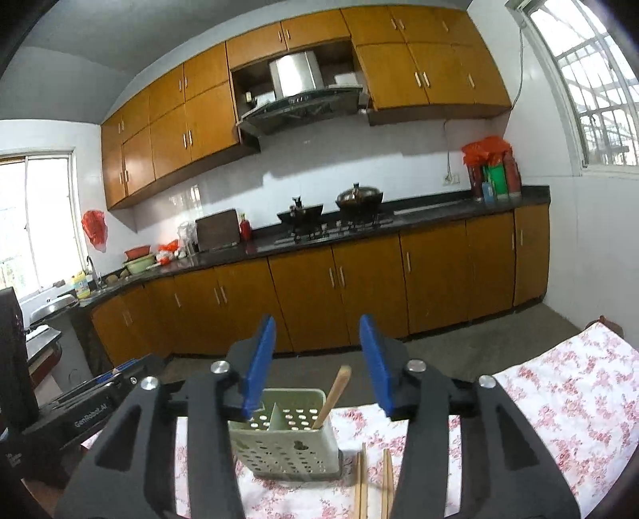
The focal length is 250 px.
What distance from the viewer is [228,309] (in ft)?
4.93

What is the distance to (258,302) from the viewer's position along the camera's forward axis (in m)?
1.46

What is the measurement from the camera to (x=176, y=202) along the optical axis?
1.99 m

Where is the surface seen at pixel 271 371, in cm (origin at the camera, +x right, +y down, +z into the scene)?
(-30.0, 72.2, 147.2)

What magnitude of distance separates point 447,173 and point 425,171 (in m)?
0.19

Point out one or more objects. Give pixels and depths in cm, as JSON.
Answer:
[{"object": "holder", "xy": [286, 439], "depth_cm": 19.7}]

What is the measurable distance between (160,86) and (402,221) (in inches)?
86.09

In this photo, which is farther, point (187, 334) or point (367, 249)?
point (187, 334)

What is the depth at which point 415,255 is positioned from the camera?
4.199ft

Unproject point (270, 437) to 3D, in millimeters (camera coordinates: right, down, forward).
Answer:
(-47, 178, 197)

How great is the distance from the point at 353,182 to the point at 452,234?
2.771ft

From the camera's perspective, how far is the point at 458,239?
1.22 m

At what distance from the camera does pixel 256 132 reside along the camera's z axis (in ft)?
5.28

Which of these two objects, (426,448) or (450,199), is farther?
(450,199)

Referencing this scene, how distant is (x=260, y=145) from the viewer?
1.77m

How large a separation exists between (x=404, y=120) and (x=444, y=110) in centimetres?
33.1

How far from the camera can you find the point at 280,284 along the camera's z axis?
1414 mm

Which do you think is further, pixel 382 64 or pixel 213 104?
pixel 213 104
